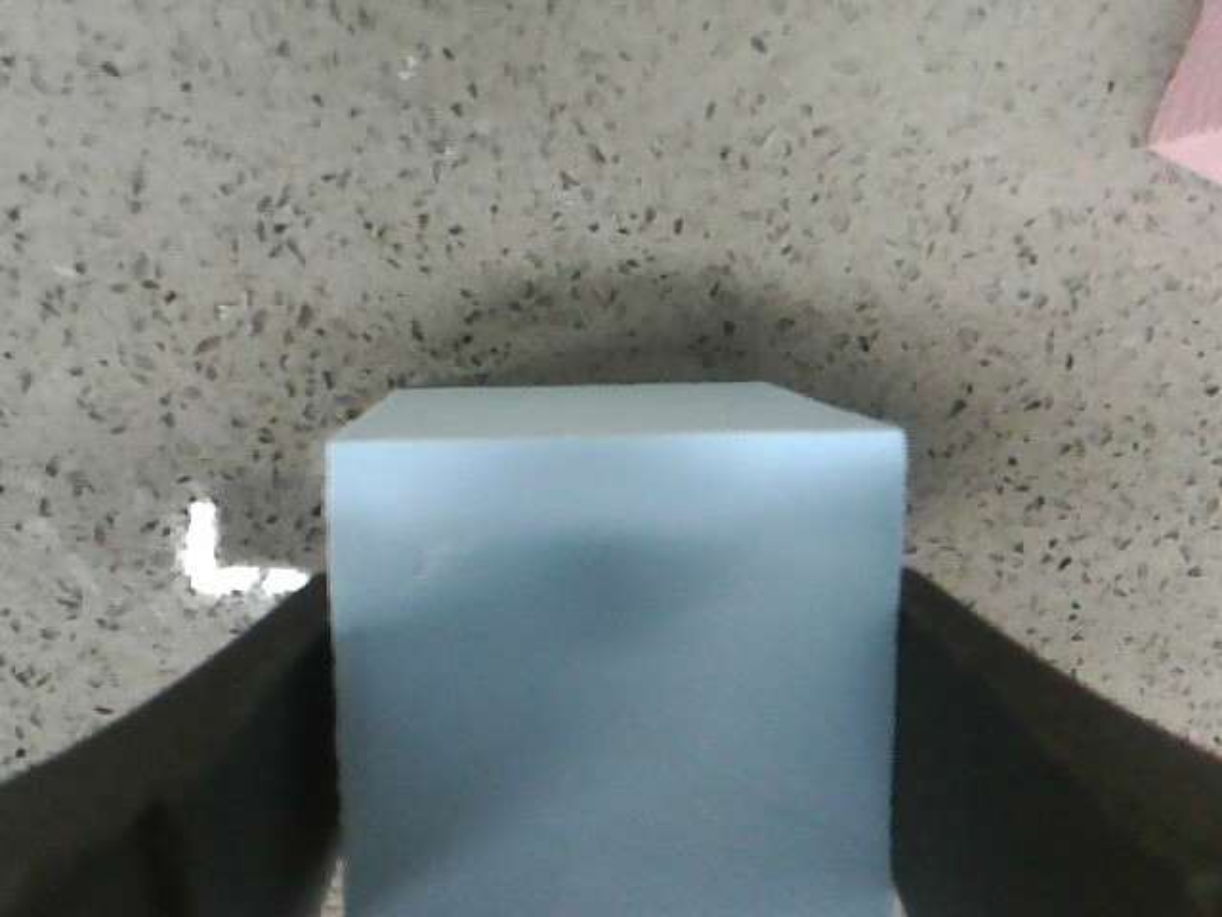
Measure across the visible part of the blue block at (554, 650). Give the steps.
Physical span ≈ 5.9 cm
Opposite edges: (337, 650), (894, 650)
Span in the image = 894 - 337 = 557 px
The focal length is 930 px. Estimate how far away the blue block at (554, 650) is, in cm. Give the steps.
Distance from the camera = focal length × physical span / span in the image = 930 × 5.9 / 557 = 9.9 cm
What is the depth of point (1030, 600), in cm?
17.1
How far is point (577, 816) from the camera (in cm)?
10.0
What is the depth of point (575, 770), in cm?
9.9
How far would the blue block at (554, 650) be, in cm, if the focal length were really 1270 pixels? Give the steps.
Distance from the camera = focal length × physical span / span in the image = 1270 × 5.9 / 557 = 13.5 cm
